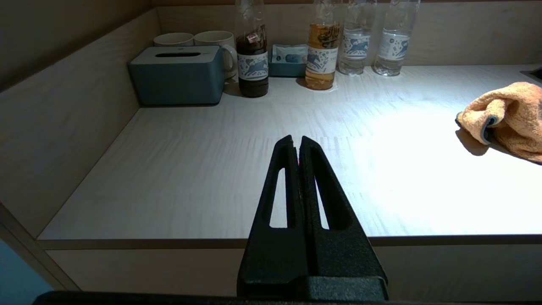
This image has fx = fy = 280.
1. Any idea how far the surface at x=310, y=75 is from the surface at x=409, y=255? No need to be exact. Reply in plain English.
From the surface at x=310, y=75 to the surface at x=409, y=255 it is 408 mm.
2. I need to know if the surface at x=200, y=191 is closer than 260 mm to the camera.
no
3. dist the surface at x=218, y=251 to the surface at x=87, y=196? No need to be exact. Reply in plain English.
The estimated distance from the surface at x=87, y=196 to the surface at x=218, y=251 is 198 mm.
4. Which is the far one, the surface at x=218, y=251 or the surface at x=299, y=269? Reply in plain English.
Of the surface at x=218, y=251 and the surface at x=299, y=269, the one farther from the camera is the surface at x=218, y=251.
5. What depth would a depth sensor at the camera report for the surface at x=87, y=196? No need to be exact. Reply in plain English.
Measured from the camera, the surface at x=87, y=196 is 368 mm away.
